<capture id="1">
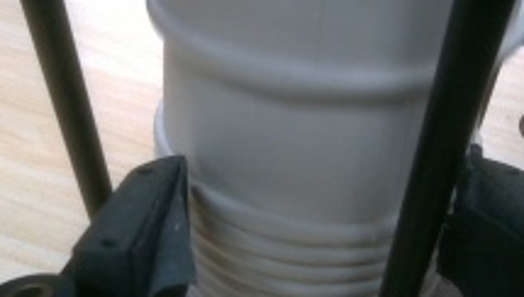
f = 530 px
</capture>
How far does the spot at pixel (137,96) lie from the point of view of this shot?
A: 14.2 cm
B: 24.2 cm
B
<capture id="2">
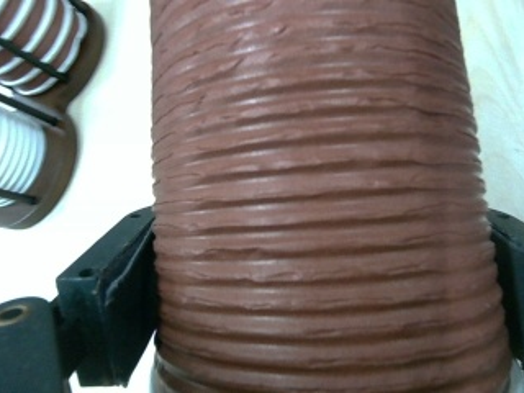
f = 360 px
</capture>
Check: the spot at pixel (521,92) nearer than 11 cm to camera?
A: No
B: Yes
A
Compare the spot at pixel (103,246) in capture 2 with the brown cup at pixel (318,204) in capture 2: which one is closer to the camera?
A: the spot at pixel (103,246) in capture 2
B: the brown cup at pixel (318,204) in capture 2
B
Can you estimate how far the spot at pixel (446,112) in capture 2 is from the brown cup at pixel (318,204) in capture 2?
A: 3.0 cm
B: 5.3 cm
A
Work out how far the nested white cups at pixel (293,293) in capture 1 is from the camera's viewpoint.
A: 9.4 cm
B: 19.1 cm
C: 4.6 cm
A
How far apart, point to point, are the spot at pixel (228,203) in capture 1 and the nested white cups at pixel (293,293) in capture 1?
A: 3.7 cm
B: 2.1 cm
B
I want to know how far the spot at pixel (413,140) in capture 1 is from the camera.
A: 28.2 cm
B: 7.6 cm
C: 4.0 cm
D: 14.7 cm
B
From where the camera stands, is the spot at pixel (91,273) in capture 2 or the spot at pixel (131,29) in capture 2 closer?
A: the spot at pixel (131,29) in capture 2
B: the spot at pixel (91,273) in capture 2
B
